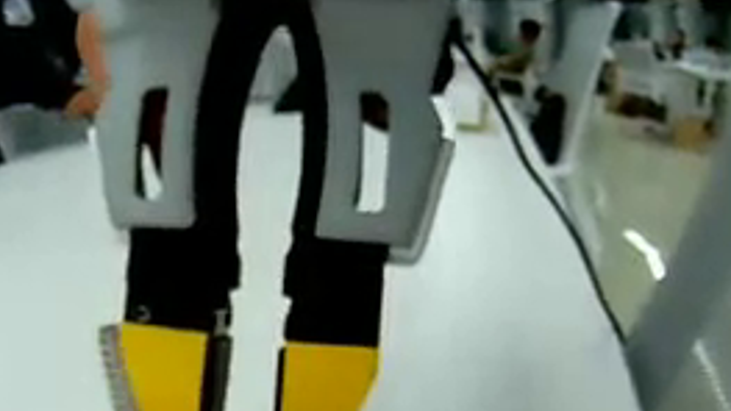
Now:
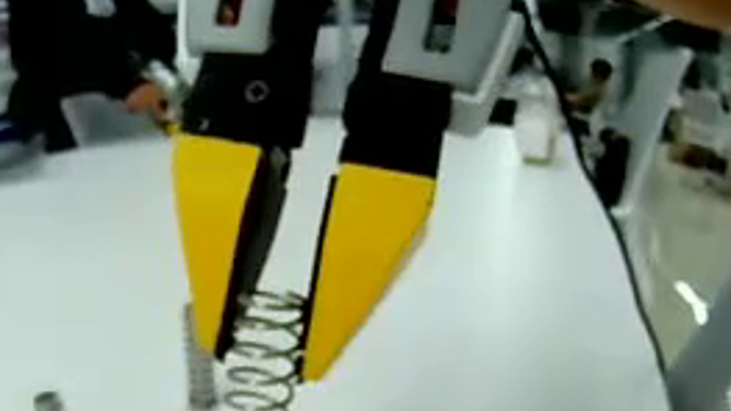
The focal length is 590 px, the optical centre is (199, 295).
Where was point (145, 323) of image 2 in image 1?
[71, 346]
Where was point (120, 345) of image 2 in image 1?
[45, 373]
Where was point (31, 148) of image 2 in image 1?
out of view
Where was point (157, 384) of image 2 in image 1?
out of view
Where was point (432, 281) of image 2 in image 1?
hidden
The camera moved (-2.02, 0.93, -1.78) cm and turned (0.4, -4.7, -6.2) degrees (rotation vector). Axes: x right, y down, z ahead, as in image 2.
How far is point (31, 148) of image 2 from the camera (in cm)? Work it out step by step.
Match in image 1: out of view, so can't triangulate
Estimated depth ≈ 108.0 cm
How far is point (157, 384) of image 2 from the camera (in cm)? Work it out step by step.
Match in image 1: out of view, so can't triangulate
Estimated depth ≈ 33.4 cm
